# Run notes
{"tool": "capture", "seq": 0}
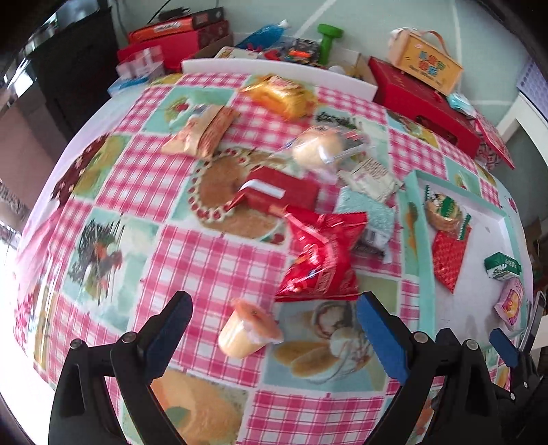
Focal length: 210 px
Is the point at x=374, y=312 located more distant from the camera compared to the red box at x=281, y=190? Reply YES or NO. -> NO
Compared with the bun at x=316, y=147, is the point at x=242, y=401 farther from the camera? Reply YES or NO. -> NO
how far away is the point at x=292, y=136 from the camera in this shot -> 25.1 centimetres
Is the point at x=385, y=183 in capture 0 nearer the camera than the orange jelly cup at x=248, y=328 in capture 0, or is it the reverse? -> the orange jelly cup at x=248, y=328 in capture 0
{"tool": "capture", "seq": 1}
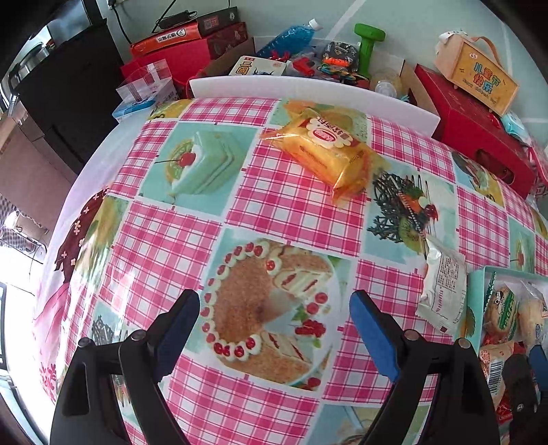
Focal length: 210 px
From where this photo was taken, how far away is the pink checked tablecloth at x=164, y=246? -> 18.4 centimetres
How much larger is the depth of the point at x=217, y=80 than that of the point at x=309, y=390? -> 12.9 centimetres
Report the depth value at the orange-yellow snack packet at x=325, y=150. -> 15.5 centimetres
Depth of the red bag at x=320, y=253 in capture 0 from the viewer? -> 14.4 centimetres
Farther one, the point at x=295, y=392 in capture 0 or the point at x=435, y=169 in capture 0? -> the point at x=435, y=169 in capture 0
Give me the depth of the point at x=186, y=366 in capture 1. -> 14.2 centimetres
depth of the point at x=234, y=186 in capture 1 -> 20.2 centimetres
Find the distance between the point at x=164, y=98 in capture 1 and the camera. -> 35.7 centimetres
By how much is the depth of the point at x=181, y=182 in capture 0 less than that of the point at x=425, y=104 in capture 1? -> 3.3 centimetres
